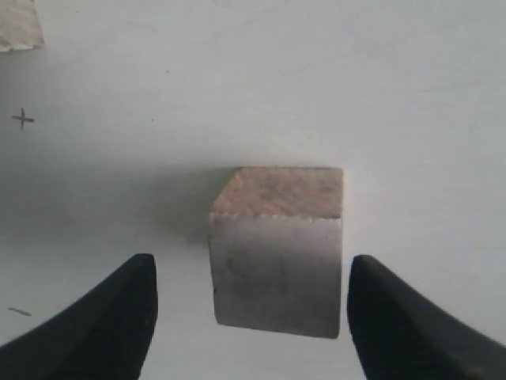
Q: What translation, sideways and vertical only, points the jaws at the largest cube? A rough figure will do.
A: 1 cm to the right / 2 cm up
